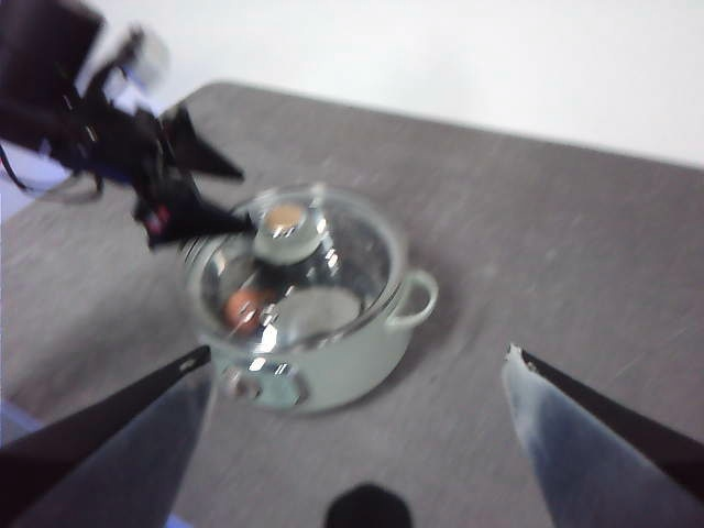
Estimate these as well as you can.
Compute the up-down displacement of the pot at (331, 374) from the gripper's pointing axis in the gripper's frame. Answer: Down: 7.8 inches.
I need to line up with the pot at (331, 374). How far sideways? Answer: Left: 1.1 inches.
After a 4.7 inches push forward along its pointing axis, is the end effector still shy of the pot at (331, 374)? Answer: Yes.
